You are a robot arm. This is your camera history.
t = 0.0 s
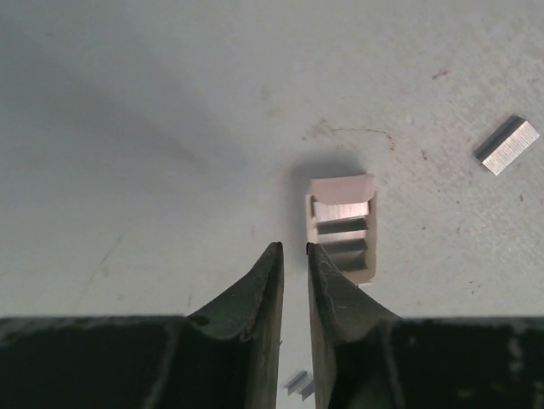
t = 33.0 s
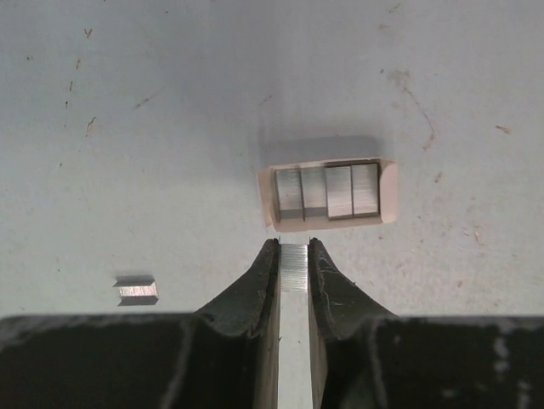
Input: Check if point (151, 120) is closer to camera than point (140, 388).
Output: no
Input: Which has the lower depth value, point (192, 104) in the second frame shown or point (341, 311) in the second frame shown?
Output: Point (341, 311) in the second frame shown is in front.
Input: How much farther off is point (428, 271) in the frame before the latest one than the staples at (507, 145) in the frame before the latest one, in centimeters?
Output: About 4.1 centimetres further away.
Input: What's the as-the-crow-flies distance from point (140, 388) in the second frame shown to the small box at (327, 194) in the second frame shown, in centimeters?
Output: Estimated: 16.1 centimetres.
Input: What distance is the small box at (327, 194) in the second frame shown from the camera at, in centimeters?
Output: Approximately 18.6 centimetres.
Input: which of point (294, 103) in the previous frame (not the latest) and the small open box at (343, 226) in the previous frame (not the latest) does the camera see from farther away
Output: That would be the small open box at (343, 226) in the previous frame (not the latest).
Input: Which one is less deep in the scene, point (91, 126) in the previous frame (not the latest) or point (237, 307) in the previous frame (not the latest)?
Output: That's point (237, 307) in the previous frame (not the latest).
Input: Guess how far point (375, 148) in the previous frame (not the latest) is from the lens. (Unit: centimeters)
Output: It's about 16.9 centimetres away.
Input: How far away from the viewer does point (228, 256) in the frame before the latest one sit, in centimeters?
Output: Estimated at 19.9 centimetres.
